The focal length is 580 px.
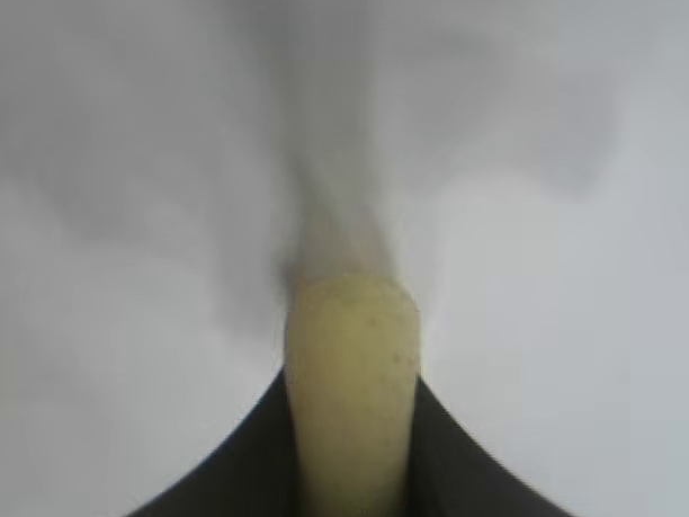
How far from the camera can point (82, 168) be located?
0.13 meters

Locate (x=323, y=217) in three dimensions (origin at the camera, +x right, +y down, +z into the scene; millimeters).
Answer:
(-5, -10, 136)

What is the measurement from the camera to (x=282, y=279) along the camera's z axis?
0.477 feet

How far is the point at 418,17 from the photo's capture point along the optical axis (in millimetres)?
110

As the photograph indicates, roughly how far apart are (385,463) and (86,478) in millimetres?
142

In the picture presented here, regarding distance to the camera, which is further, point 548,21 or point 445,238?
point 445,238

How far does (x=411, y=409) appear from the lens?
95mm

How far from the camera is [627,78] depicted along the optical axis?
114 mm

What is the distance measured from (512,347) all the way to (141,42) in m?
0.11

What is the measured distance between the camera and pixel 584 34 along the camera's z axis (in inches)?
4.33

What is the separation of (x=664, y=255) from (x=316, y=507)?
0.10 meters

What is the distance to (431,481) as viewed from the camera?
0.07 meters

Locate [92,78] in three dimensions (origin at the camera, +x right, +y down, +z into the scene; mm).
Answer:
(-53, -38, 122)

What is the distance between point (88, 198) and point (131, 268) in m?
0.02

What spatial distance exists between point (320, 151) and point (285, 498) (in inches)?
3.04

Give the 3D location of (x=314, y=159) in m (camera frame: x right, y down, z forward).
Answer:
(-0.007, -0.022, 0.128)

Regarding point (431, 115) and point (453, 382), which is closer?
point (431, 115)

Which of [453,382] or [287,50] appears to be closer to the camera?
[287,50]

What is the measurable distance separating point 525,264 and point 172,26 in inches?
3.69

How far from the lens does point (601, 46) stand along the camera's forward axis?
0.364ft

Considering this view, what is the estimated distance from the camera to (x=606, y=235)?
133mm
